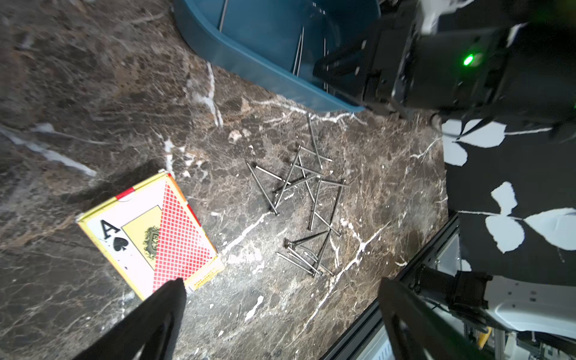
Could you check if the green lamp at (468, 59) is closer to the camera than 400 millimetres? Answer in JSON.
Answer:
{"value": true}
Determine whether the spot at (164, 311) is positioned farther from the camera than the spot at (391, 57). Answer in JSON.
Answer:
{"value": false}
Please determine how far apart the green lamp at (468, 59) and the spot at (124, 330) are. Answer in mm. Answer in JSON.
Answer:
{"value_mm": 239}
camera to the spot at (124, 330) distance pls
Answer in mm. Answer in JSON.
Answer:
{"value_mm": 65}
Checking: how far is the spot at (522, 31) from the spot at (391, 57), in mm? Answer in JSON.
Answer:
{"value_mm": 75}
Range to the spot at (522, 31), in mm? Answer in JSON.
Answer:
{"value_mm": 131}
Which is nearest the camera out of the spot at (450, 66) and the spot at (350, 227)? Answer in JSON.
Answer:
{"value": "spot at (450, 66)"}
